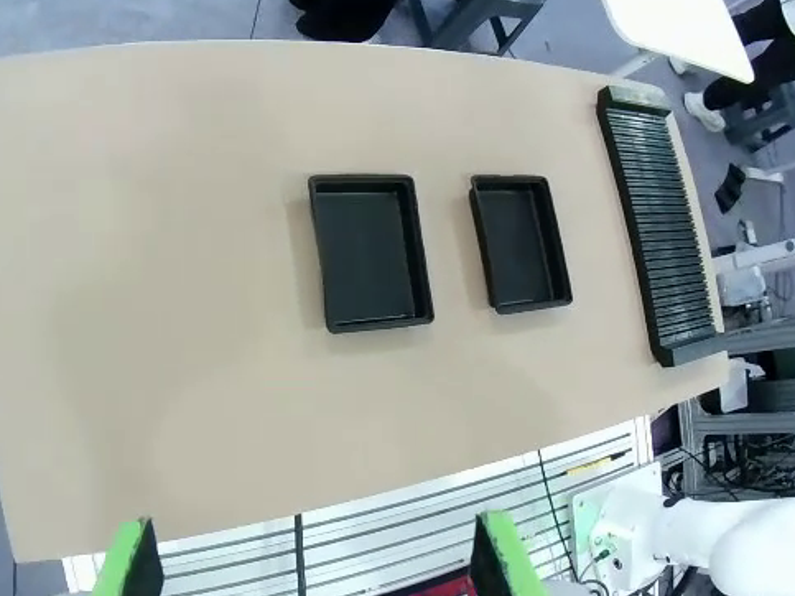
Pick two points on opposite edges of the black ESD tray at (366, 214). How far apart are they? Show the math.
True size ~ 12.9 cm
Edges: (320, 256), (421, 243)
Apparent size = sqrt((421 - 320)**2 + (256 - 243)**2) = 102 px
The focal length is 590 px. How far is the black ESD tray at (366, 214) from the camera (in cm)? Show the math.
Distance from the camera = focal length * true size / apparent size = 590 * 12.9 / 102 = 74.6 cm
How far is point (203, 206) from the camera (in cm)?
66.6
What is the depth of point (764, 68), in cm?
194.1
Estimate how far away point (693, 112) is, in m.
2.364
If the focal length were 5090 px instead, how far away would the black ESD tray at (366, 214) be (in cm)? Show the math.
Distance from the camera = focal length * true size / apparent size = 5090 * 12.9 / 102 = 643.7 cm
